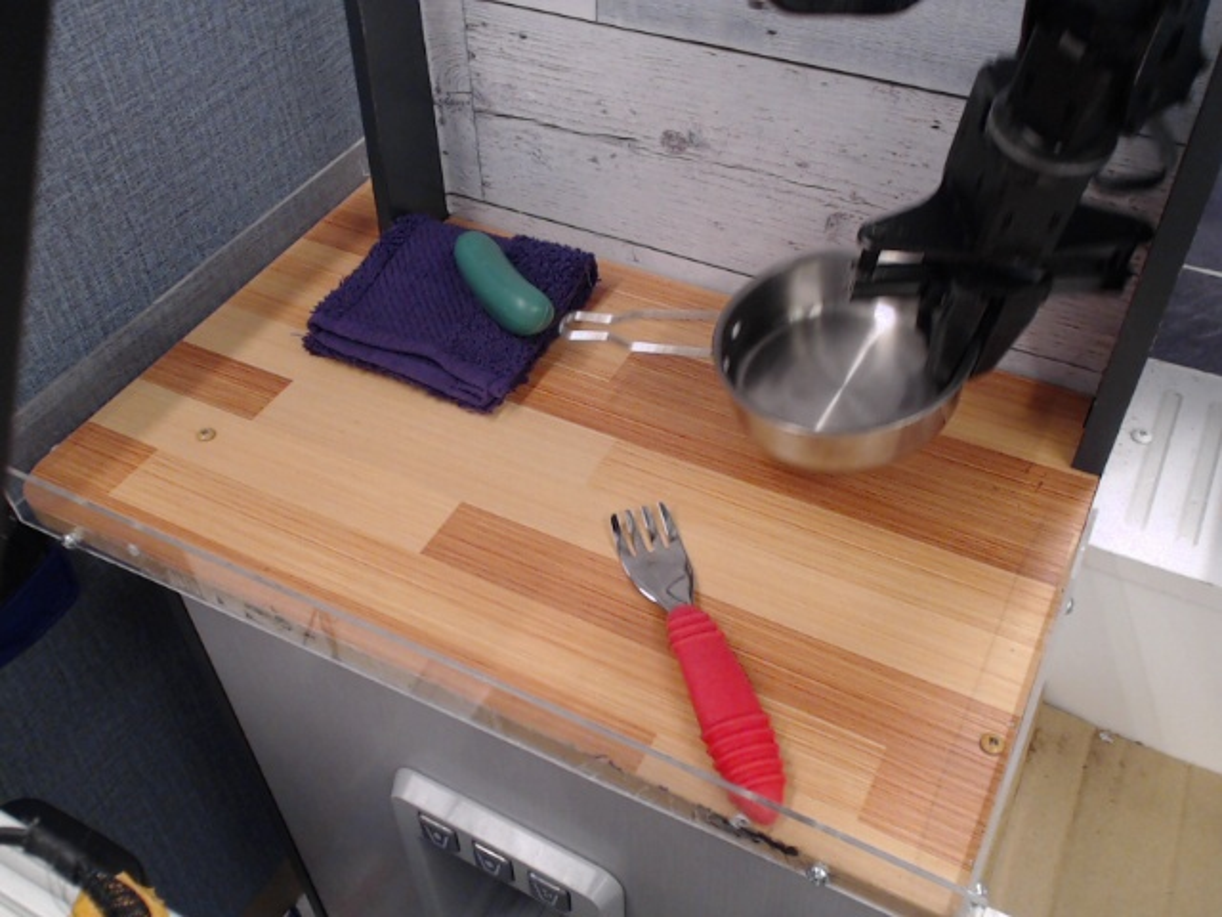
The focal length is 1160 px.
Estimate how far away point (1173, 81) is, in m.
0.343
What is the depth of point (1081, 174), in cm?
35.8
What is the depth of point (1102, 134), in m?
0.359
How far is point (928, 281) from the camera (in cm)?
41.5
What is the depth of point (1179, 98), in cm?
35.7
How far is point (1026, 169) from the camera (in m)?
0.359
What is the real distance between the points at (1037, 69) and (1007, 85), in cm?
3.2
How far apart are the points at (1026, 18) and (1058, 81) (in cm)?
2.2
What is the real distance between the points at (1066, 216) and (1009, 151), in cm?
3.9
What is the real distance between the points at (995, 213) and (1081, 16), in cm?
6.5
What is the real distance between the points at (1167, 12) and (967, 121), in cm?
9.7
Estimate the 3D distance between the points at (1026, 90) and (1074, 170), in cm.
2.9
